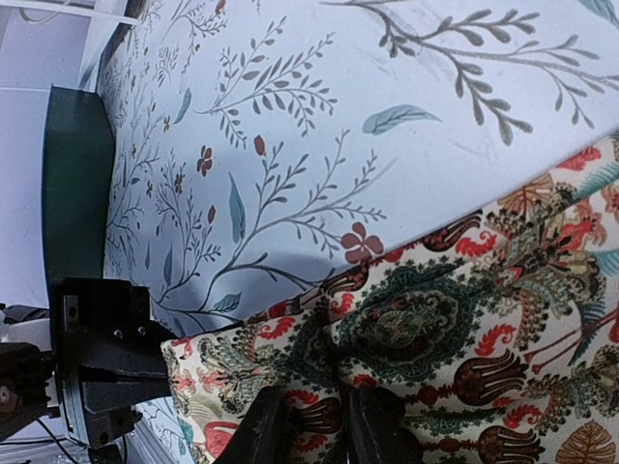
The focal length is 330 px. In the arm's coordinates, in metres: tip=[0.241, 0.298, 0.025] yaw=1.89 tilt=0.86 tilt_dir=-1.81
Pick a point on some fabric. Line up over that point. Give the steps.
Fabric: pixel (485, 321)
Spot straight below the gripper: (347, 381)
Offset right in the image ≈ 0.046 m
Offset up in the image ≈ 0.031 m
Image right, in the arm's axes = (cos(yaw), sin(yaw)) = (cos(1.89), sin(1.89)) = (-0.314, 0.949)
Image up, in the arm's axes = (-sin(yaw), cos(yaw)) = (-0.949, -0.314)
Move = offset right × image right + offset up × image up = 0.046 × (-0.314, 0.949) + 0.031 × (-0.949, -0.314) = (-0.044, 0.034) m
Target = tip + move = (0.241, 0.298) + (-0.044, 0.034) = (0.197, 0.332) m
Distance to move = √((-0.044)² + 0.034²) = 0.056 m
Lined up to begin with (within 0.02 m)? 0.056 ≥ 0.02, so no
